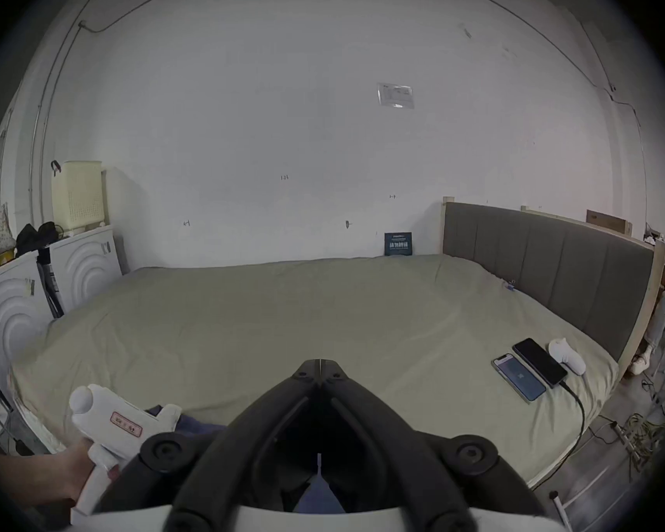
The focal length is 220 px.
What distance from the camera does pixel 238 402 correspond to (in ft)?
1.075

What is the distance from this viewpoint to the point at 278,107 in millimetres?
1003

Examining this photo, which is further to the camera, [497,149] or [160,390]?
[497,149]

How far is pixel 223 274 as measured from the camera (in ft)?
3.298

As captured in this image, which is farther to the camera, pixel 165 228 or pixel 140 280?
pixel 165 228

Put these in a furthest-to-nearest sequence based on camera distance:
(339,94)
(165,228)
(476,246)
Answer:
(165,228) → (339,94) → (476,246)

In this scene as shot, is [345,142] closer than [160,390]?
No

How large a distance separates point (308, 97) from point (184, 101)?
789mm

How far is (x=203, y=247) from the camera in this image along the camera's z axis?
3.910ft

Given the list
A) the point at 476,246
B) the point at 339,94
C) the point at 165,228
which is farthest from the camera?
the point at 165,228

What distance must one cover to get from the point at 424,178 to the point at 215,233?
129.2 centimetres

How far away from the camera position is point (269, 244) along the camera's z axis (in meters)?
1.225

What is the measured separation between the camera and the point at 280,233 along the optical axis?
47.71 inches

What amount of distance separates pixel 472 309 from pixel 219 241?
50.65 inches

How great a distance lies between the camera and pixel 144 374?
0.335 metres

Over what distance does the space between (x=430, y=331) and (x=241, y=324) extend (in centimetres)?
51.6

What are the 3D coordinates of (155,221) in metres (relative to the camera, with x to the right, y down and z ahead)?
(-1.151, -0.290, 1.110)

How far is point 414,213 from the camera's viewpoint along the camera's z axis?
1.245 meters

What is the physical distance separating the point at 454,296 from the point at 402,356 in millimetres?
351

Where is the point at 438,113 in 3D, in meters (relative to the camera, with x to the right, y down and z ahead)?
(0.673, -0.949, 1.065)

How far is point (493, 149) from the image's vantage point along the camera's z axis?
1.143m

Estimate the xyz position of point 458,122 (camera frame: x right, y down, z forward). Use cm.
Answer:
(82.8, -92.6, 108.4)
